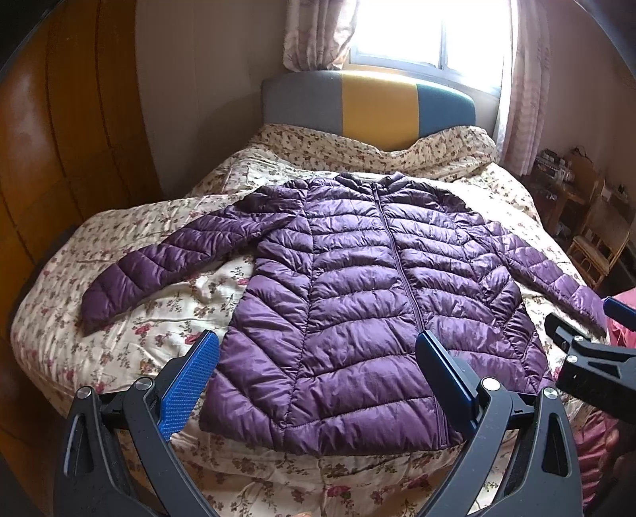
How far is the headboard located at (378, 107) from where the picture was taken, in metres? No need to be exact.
Approximately 0.94 m
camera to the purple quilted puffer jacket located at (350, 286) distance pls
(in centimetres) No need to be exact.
Approximately 33 cm
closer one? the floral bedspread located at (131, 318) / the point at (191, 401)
The point at (191, 401)
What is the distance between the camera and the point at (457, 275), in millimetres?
Approximately 358 mm
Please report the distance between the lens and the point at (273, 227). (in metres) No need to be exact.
Approximately 0.42 m
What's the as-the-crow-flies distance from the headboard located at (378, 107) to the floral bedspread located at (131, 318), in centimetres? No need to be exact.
Approximately 118 cm
